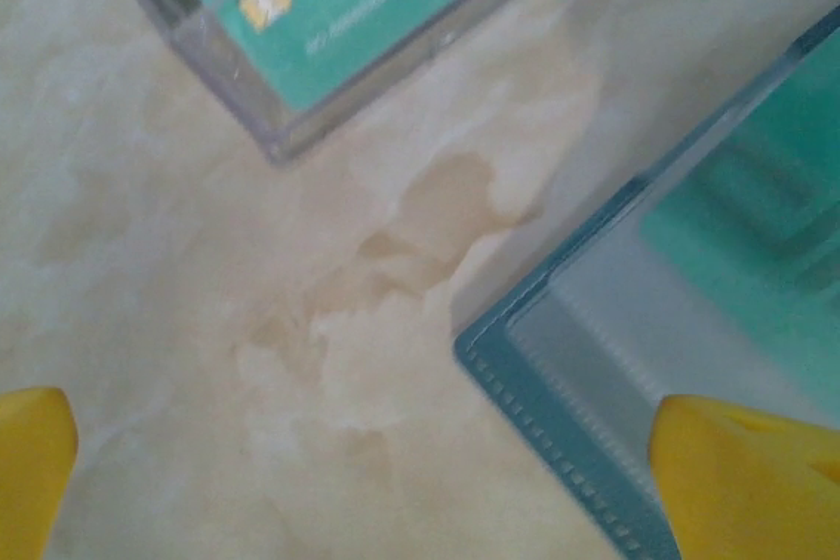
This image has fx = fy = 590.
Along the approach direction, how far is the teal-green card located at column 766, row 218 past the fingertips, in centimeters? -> about 3.6 cm
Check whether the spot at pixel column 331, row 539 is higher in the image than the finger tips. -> no
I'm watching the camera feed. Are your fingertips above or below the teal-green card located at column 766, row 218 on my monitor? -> below
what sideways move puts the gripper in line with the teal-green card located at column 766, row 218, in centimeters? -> right: 8.3 cm
